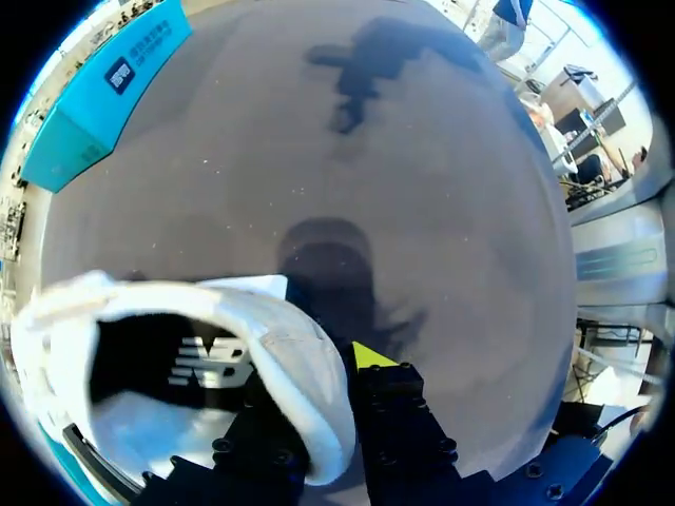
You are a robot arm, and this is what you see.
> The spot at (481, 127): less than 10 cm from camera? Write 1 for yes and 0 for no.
0
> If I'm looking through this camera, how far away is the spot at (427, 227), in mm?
roughly 166 mm
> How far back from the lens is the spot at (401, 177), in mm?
roughly 170 mm
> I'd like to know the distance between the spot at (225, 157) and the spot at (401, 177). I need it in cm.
roughly 15.3 cm
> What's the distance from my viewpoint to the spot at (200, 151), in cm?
roughly 16.5 cm
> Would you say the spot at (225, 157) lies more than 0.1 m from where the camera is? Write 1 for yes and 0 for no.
1
